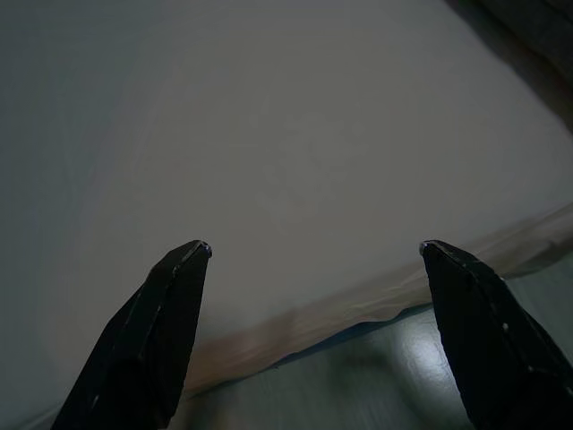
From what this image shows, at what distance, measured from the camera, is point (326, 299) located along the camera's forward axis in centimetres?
32.3

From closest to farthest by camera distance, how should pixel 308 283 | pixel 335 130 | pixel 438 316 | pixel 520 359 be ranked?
pixel 520 359 → pixel 438 316 → pixel 308 283 → pixel 335 130

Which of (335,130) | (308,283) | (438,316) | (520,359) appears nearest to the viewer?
(520,359)

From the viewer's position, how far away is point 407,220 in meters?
0.330

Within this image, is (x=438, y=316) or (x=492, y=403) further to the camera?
(x=438, y=316)

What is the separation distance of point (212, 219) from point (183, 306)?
270 mm

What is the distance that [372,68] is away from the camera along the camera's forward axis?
0.415 metres

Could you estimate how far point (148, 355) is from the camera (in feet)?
0.226

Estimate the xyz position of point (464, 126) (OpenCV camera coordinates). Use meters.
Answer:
(0.174, -0.085, 0.363)

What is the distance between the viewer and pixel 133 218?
0.368m

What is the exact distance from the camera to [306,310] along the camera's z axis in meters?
0.324

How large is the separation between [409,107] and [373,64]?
75 millimetres

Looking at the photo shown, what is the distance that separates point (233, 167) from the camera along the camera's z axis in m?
0.377

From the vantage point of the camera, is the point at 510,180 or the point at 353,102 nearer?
the point at 510,180

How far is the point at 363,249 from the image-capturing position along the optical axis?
1.070 ft

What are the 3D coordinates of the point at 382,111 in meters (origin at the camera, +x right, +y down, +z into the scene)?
(0.098, -0.105, 0.385)

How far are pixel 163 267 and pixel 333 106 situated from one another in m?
0.342

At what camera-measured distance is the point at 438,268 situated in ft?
0.336

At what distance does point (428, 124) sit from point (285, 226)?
178 mm

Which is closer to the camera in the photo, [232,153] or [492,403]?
[492,403]

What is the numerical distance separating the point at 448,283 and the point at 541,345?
1.16 inches

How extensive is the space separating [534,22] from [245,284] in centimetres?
33.8

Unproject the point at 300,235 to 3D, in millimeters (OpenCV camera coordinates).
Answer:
(10, 21, 337)
